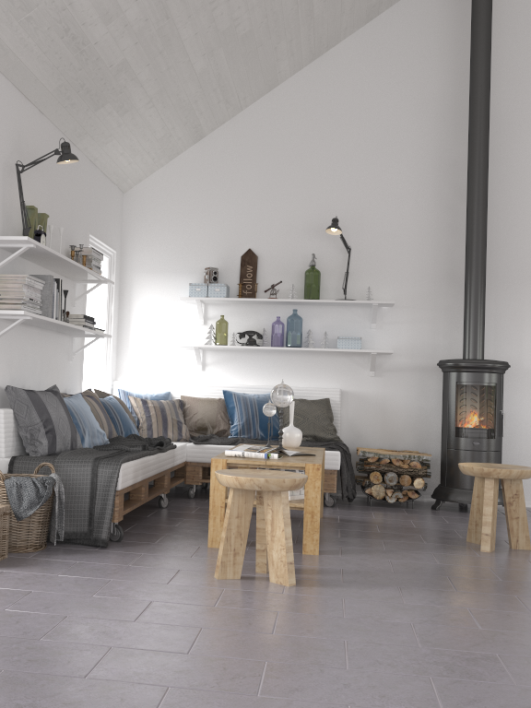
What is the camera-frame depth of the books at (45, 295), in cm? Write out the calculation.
Opposite edges: (41, 274), (53, 318)
True size across the line of sight ≈ 28.1 cm
Size in the image = √((53 - 41)² + (318 - 274)²) = 46 px
Focal length ≈ 820 px
Distance from the camera = focal length · true size / size in the image = 820 · 28.1 / 46 = 500.9 cm
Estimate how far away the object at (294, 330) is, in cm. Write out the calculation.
Opposite edges: (294, 309), (294, 347)
True size across the line of sight ≈ 32.8 cm
Size in the image = 347 - 309 = 38 px
Distance from the camera = focal length · true size / size in the image = 820 · 32.8 / 38 = 707.8 cm
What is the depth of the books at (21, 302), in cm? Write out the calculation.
Opposite edges: (0, 299), (40, 304)
True size across the line of sight ≈ 26.0 cm
Size in the image = √((40 - 0)² + (304 - 299)²) = 40 px
Distance from the camera = focal length · true size / size in the image = 820 · 26.0 / 40 = 533.0 cm
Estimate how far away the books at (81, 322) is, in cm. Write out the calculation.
Opposite edges: (65, 320), (95, 322)
True size across the line of sight ≈ 21.7 cm
Size in the image = √((95 - 65)² + (322 - 320)²) = 30 px
Distance from the camera = focal length · true size / size in the image = 820 · 21.7 / 30 = 593.1 cm
